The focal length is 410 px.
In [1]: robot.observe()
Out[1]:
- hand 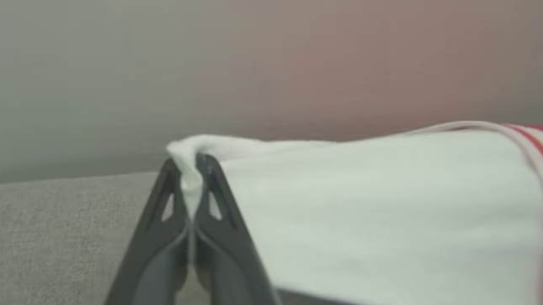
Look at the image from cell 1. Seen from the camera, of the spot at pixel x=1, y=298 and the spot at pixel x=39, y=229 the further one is the spot at pixel x=39, y=229.
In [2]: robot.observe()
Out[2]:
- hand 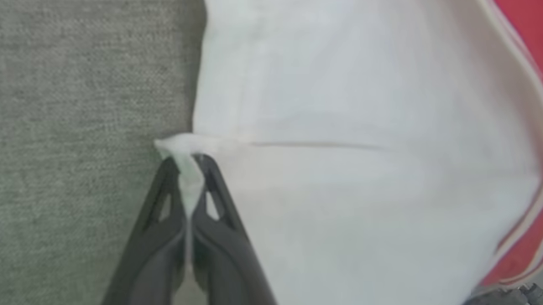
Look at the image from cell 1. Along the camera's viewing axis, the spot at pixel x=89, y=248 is 0.201 meters out.
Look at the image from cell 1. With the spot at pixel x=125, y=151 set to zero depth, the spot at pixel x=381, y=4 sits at -0.075 meters.
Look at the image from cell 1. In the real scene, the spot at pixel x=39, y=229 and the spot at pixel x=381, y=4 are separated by 0.363 meters, point to point.
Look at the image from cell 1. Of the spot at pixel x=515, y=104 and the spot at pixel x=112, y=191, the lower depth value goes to the spot at pixel x=112, y=191.
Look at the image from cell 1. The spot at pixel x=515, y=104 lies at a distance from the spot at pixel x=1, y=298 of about 0.567 meters.
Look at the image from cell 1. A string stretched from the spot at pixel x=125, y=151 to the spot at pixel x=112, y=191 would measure 0.267 meters.
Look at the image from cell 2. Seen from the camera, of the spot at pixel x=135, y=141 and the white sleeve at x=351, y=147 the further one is the white sleeve at x=351, y=147.
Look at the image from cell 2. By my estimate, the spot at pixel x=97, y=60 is 0.091 meters from the camera.
